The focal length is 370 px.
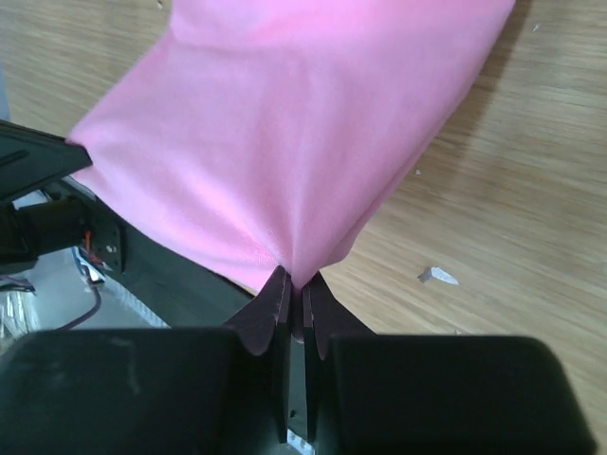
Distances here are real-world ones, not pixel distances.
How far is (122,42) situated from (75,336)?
1.274 ft

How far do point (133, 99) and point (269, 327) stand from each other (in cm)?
23.3

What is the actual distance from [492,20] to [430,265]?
128 millimetres

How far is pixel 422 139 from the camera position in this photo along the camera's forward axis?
0.177m

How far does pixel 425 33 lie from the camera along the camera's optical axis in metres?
0.175

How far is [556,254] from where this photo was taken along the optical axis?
7.02 inches

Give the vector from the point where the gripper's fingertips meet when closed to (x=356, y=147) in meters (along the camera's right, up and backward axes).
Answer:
(0.027, 0.055, -0.025)

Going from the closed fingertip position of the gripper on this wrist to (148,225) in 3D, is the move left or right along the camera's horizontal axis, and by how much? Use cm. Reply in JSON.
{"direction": "left", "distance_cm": 8.7}

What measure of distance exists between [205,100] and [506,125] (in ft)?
0.559

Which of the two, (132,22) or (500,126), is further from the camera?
(132,22)

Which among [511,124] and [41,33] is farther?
[41,33]

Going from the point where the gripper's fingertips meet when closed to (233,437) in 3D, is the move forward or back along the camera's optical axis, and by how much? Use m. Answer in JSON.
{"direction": "back", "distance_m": 0.111}

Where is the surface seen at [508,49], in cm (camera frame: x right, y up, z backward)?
(9.3, 8.1, -16.8)

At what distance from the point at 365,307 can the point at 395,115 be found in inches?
5.32

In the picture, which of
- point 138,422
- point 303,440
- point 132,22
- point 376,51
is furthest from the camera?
point 132,22

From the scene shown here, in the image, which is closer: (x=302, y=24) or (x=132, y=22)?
(x=302, y=24)

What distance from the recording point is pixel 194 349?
3.3cm

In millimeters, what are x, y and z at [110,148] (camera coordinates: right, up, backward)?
(-129, 52, -244)

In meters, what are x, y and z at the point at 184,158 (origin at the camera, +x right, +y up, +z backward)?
(-0.068, 0.039, -0.209)

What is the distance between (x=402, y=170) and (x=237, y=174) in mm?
81

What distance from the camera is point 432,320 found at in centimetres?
22.8

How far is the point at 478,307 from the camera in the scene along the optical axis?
0.209m

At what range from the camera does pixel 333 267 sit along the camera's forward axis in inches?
10.38

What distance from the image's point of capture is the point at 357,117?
18.1 centimetres

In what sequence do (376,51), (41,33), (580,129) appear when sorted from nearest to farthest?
(580,129) < (376,51) < (41,33)

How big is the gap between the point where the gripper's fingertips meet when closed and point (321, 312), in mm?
58

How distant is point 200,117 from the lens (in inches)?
8.81
